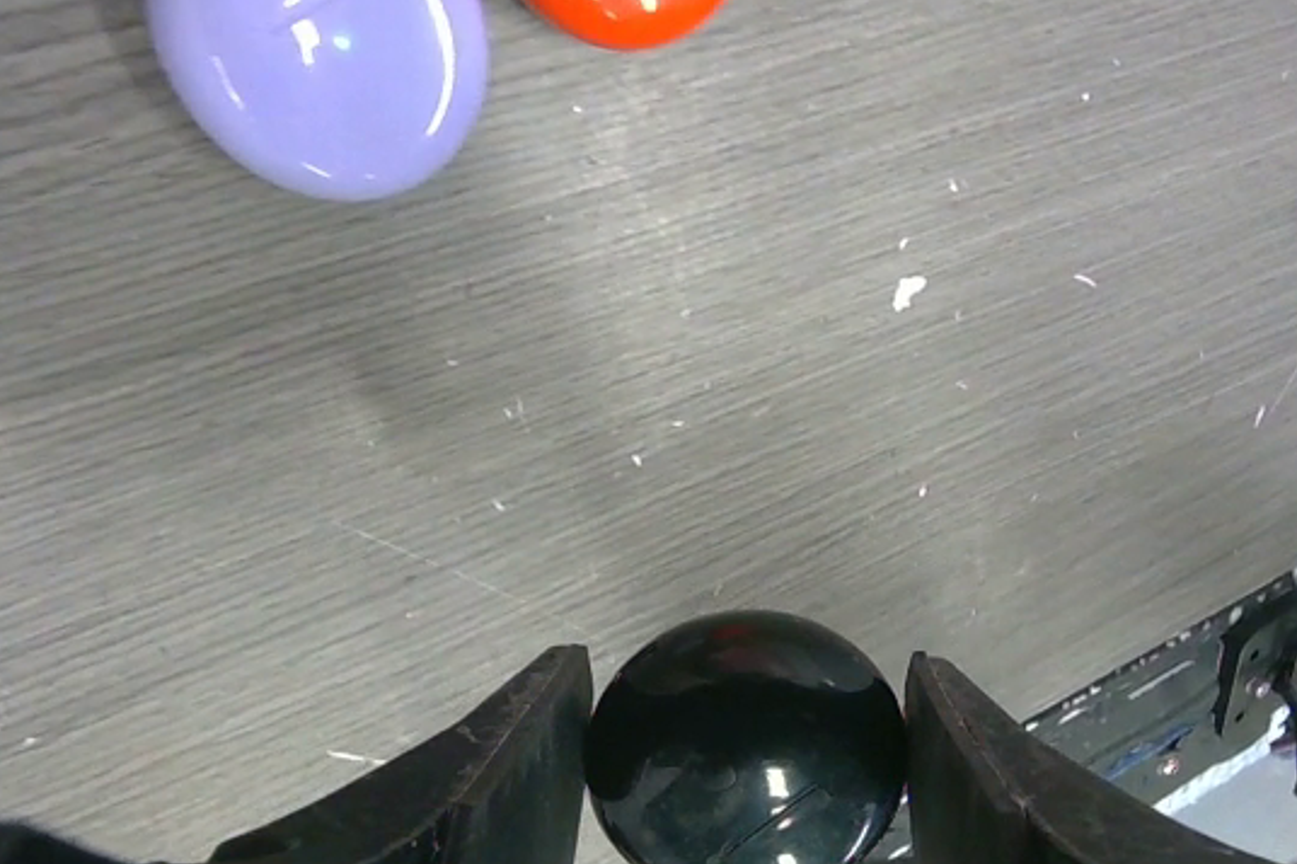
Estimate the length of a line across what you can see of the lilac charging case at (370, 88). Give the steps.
True span ≈ 4.6 cm
Edges: (175, 88), (485, 88)
Apparent span = 485 − 175 = 310 px
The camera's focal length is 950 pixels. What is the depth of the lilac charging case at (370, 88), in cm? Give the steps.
Depth = focal length × true span ÷ apparent span = 950 × 4.6 ÷ 310 = 14.1 cm
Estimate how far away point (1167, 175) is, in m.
0.27
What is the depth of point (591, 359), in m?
0.21
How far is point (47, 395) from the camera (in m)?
0.16
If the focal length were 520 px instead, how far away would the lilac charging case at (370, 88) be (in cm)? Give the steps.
Depth = focal length × true span ÷ apparent span = 520 × 4.6 ÷ 310 = 7.7 cm
